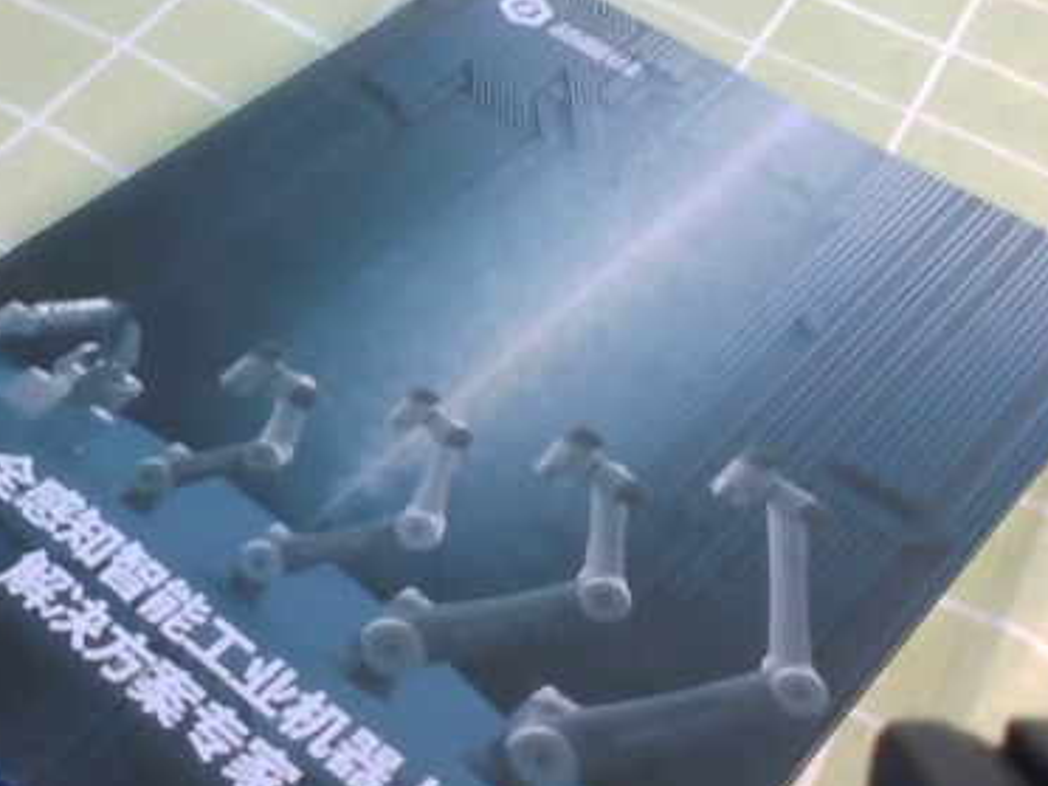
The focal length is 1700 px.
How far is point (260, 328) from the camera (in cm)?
39.8
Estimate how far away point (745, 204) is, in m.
0.444
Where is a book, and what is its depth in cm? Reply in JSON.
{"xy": [393, 522], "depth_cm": 36.6}
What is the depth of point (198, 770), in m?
0.325
